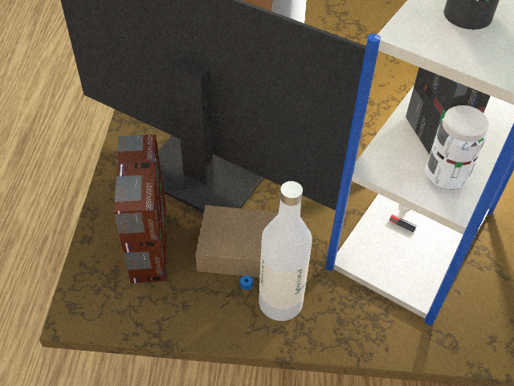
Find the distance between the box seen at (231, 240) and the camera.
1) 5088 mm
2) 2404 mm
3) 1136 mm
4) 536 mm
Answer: 3
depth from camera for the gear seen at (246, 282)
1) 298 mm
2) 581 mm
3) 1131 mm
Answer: 3
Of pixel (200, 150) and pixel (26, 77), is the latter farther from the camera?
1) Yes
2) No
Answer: 1
